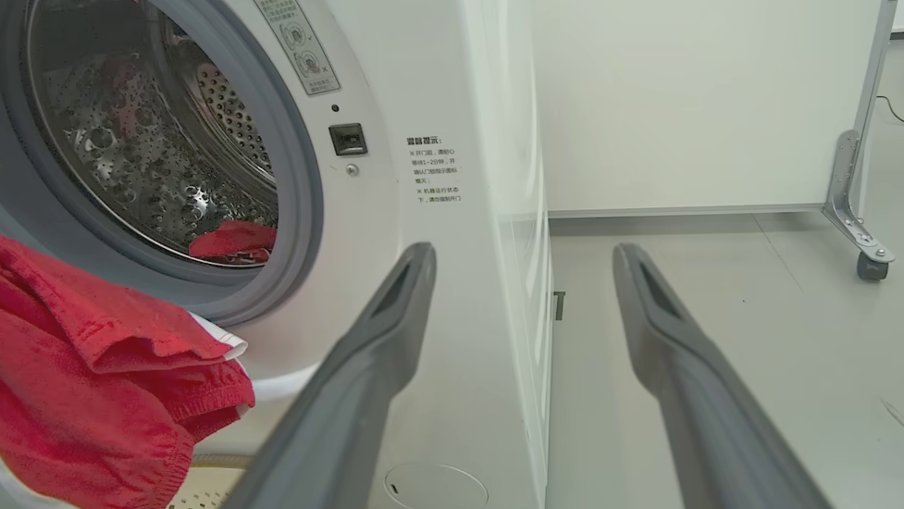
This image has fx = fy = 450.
Question: Pick right or left: where is the printed notice relative to the washing machine at [225, 56] in the photo?
(A) left
(B) right
Answer: B

Question: When the printed notice is the comparison point, does the caster sit farther from the camera or closer to it?
(A) farther
(B) closer
Answer: A

Question: With the printed notice as the reference, is the caster to its left or right in the image?
(A) left
(B) right
Answer: B

Question: vertically in the picture, does the caster go down or up to reach the printed notice?
(A) down
(B) up
Answer: B

Question: Based on the photo, is the printed notice too wide to grip with fingers that open to 50 millimeters?
(A) No
(B) Yes
Answer: A

Question: In the photo, compared with the washing machine at [225, 56], is the printed notice down or up?
(A) up
(B) down
Answer: B

Question: Relative to the caster, is the washing machine at [225, 56] closer to or farther from the camera?
(A) farther
(B) closer
Answer: B

